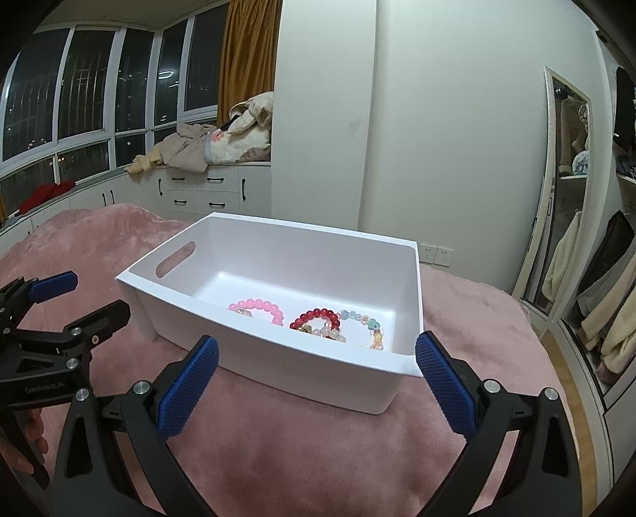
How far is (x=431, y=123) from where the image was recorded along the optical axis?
2.553 ft

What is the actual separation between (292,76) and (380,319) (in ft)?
2.997

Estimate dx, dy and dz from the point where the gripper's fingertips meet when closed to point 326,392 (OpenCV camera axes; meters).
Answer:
(0.007, 0.068, 0.052)

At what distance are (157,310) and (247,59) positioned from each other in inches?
78.18

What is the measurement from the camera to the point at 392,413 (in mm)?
189

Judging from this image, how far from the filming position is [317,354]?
138 millimetres

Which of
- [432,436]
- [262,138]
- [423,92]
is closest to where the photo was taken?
[432,436]

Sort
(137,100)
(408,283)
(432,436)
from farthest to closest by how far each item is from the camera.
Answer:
(137,100) → (408,283) → (432,436)

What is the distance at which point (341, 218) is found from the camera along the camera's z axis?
0.975m

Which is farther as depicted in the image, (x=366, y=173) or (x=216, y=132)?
(x=216, y=132)

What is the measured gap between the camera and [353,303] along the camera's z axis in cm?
32.0

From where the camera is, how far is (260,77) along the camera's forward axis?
1427mm

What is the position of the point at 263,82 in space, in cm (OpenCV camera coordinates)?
(-41.3, -139.4, 145.8)

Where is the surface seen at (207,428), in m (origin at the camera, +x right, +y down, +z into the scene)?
(-0.095, 0.142, 0.162)

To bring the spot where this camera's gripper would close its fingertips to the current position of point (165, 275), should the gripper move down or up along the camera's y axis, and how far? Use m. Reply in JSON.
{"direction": "up", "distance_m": 0.023}

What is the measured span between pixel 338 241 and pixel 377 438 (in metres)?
0.215

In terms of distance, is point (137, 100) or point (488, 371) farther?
point (137, 100)

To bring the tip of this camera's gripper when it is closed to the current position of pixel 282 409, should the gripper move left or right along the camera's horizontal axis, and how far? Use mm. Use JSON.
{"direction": "left", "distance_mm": 32}

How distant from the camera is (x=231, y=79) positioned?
1393 mm

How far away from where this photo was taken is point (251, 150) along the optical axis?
4.008 feet

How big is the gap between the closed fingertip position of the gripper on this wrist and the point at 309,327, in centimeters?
15.7

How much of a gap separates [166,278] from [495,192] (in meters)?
1.166

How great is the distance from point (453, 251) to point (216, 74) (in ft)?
7.487

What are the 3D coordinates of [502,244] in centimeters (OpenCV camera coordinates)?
(88.0, -9.5, 91.9)

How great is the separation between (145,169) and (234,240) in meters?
1.727

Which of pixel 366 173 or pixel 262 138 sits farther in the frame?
pixel 262 138

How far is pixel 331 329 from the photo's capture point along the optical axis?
268mm
